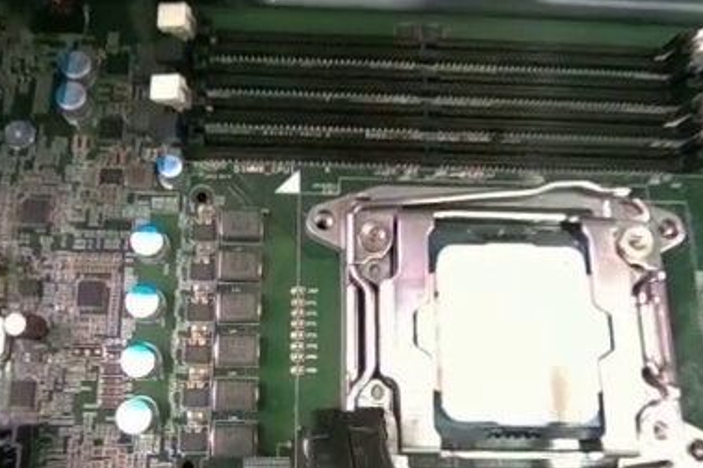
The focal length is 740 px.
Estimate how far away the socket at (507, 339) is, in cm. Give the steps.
True span ≈ 8.3 cm
Endpoints: (345, 344), (672, 334)
Apparent span = √((672 − 345)² + (344 − 334)²) = 327 px
Depth = focal length × true span ÷ apparent span = 740 × 8.3 ÷ 327 = 18.8 cm
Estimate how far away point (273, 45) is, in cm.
20.5
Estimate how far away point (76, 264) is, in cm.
18.6
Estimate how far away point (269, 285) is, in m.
0.188
